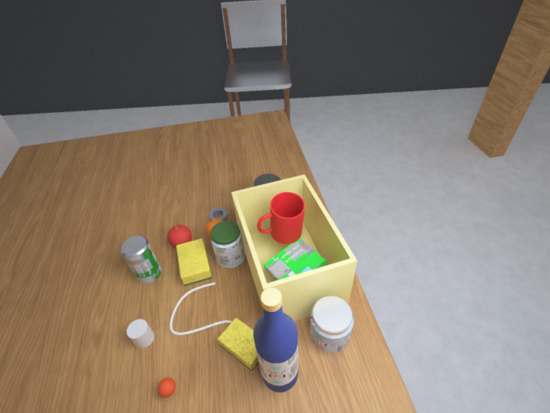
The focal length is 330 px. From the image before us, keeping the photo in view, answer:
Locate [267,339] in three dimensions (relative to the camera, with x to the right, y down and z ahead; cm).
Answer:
(-1.3, 21.3, 53.4)

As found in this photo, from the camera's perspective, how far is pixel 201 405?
26.09 inches

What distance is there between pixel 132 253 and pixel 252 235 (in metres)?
0.325

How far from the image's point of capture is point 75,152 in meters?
1.337

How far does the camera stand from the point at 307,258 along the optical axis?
81.0 centimetres

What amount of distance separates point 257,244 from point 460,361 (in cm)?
100.8

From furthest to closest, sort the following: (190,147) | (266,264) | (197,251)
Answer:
(190,147) → (197,251) → (266,264)

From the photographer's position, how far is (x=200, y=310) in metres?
0.811

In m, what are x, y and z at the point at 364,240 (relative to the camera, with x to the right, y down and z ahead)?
(0.475, 0.183, 1.783)

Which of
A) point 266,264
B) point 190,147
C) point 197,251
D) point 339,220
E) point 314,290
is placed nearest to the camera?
point 314,290

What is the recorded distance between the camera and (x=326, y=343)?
688 millimetres

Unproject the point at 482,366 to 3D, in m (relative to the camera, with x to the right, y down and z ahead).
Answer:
(0.811, 0.624, 1.305)

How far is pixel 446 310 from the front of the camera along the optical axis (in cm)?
147.6

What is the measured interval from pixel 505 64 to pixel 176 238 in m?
2.159

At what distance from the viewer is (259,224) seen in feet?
2.613

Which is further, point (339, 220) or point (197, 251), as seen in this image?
point (339, 220)

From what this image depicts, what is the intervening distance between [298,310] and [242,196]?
31.5cm

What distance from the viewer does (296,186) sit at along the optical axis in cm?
89.9

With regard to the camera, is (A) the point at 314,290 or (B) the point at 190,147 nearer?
(A) the point at 314,290

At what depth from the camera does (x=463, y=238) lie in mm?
1757

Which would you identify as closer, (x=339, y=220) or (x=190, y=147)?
(x=190, y=147)

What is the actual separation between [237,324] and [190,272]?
0.624 ft

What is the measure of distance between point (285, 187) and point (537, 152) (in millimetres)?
2224
